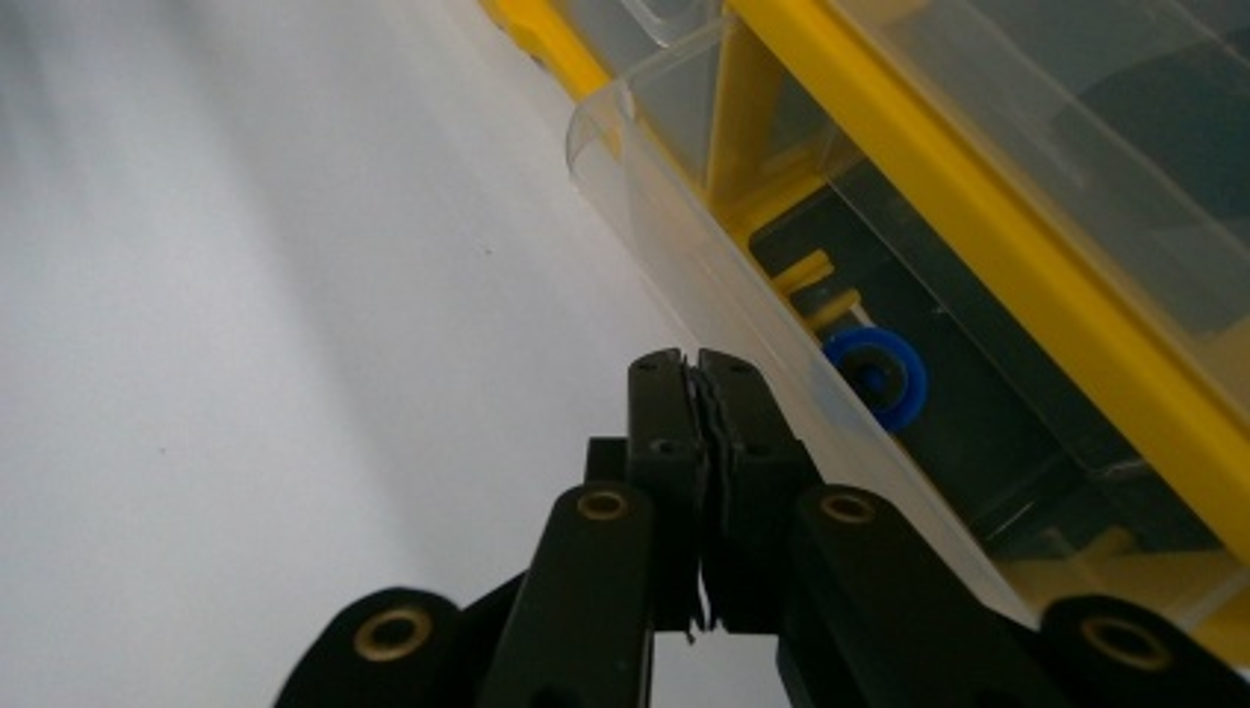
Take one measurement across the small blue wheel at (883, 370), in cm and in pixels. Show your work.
True size ≈ 2.8 cm
Endpoints: (852, 332), (919, 414)
Apparent size = sqrt((919 - 852)^2 + (414 - 332)^2) = 106 px
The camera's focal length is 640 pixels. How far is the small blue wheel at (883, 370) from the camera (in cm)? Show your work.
Depth = focal length * true size / apparent size = 640 * 2.8 / 106 = 16.9 cm
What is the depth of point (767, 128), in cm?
16.4
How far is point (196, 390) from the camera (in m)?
0.219
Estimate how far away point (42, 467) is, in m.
0.214
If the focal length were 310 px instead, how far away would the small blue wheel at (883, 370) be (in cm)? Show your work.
Depth = focal length * true size / apparent size = 310 * 2.8 / 106 = 8.2 cm
